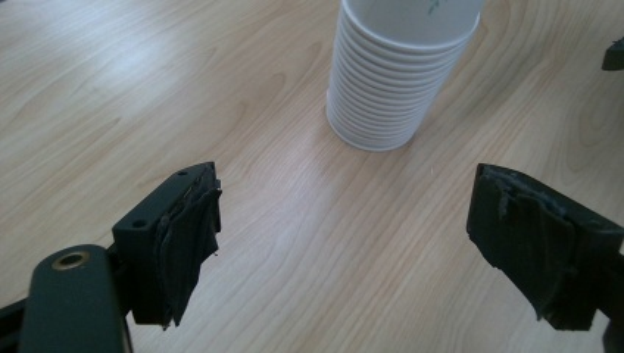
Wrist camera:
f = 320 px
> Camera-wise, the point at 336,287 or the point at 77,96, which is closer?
The point at 336,287.
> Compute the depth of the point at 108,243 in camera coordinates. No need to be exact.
~20cm.
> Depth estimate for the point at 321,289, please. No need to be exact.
~19cm.
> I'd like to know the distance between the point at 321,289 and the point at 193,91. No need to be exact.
~18cm.
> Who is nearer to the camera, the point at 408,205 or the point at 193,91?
The point at 408,205.
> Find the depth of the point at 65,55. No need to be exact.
~26cm.
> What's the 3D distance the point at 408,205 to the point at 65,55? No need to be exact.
~30cm.
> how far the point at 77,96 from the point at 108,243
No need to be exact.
~13cm.
